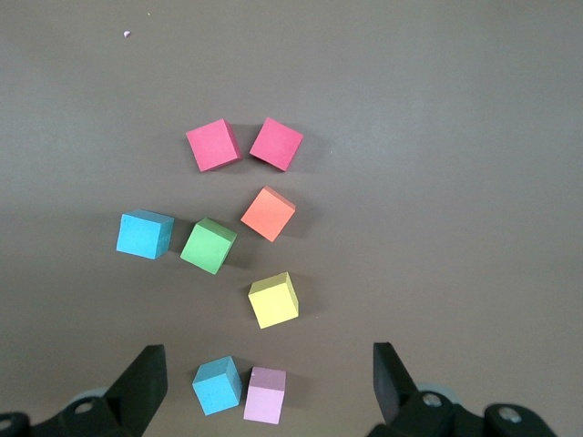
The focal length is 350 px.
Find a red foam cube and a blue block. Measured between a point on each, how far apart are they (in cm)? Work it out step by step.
Red foam cube: pixel (213, 141), depth: about 51.0 cm
Blue block: pixel (144, 229), depth: about 52.9 cm
Difference across the image: about 16.9 cm
Depth difference = 52.9 - 51.0 = 1.9 cm
Straight-line distance = sqrt(difference across the image^2 + depth difference^2) = sqrt(16.9^2 + 1.9^2) = 17.0 cm
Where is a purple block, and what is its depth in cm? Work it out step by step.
Location: (266, 391)
Edge pixels: (248, 392), (282, 398)
Span in pixels = sqrt((282 - 248)^2 + (398 - 392)^2) = 35 px
Physical span: about 5.7 cm
Depth = focal length * physical span / span in pixels = 350 * 5.7 / 35 = 57.0 cm
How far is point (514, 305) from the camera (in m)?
0.60
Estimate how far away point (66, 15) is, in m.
0.54
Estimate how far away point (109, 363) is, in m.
0.63
